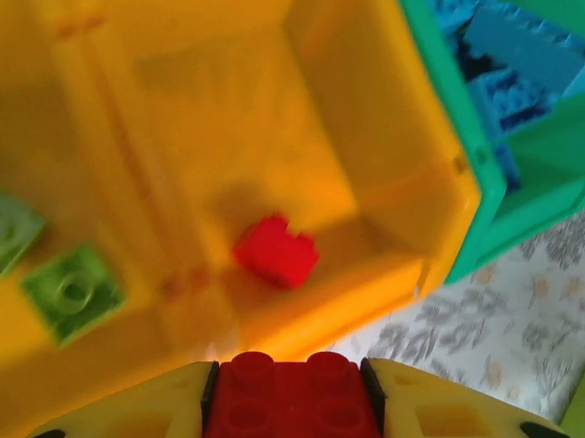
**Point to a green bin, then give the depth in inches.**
<562, 190>, 9 in

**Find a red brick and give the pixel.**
<295, 425>

